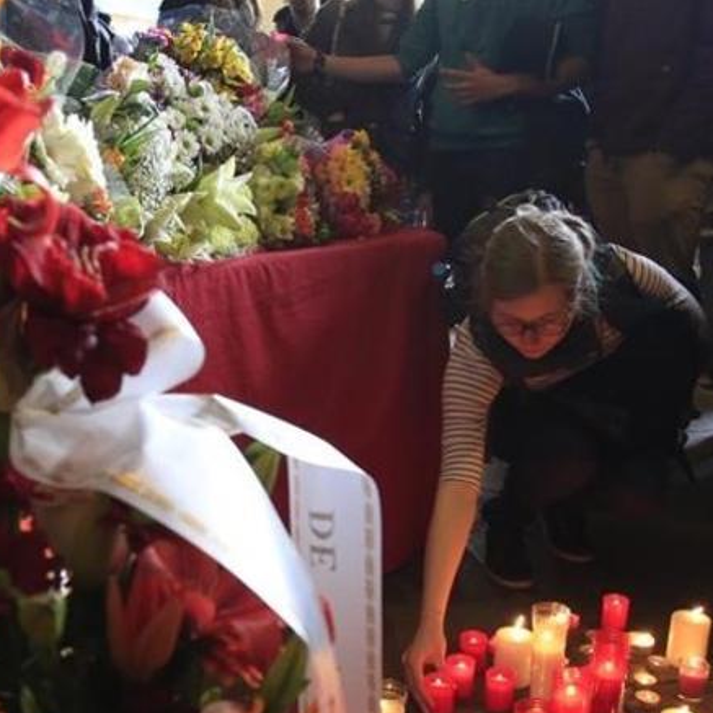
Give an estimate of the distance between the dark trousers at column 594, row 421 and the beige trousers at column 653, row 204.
0.73 metres

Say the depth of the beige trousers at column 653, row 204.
2.81 metres

